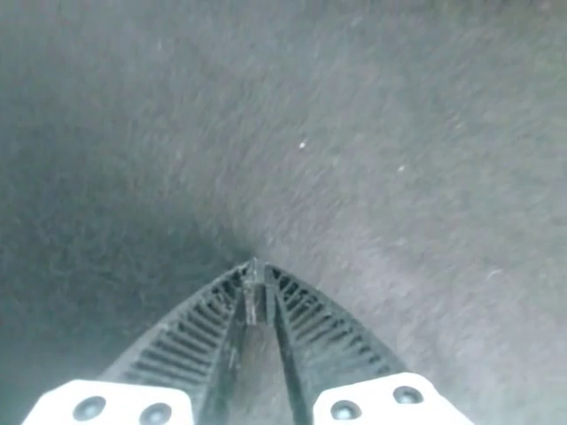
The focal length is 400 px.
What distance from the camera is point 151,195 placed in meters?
0.124

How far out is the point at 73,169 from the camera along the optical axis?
0.401 ft

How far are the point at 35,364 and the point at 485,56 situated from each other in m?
0.173

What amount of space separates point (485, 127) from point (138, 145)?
0.369ft

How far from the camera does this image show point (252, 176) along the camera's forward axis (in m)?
0.127

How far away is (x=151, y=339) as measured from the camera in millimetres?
90

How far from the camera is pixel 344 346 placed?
90 mm

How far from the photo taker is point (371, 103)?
0.130 metres

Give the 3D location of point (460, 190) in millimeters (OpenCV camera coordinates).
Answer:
(55, -7, 134)

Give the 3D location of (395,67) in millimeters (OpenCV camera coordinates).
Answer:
(33, -47, 131)

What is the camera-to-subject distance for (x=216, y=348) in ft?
0.297

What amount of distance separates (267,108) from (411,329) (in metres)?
0.086

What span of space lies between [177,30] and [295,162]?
55 mm

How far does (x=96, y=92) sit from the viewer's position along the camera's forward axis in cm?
12.2

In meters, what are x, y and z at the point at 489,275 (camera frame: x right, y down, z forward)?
(0.066, 0.021, 0.135)

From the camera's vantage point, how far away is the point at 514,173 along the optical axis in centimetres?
13.5

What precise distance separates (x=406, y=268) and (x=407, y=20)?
3.20 inches
